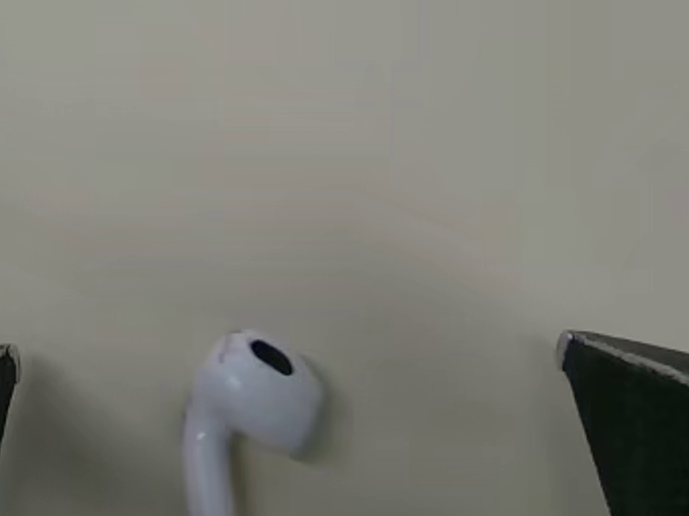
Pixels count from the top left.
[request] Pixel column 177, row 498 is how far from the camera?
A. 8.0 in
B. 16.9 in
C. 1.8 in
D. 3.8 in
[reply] D
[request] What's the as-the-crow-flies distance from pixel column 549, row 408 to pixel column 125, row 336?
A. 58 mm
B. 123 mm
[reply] A
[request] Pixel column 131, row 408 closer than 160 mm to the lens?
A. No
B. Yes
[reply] B
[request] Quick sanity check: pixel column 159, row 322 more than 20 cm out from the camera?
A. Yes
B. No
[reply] B
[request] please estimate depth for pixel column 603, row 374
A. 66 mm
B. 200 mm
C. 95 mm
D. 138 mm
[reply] C
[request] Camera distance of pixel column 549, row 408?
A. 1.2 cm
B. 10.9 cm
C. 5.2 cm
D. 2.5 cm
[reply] B
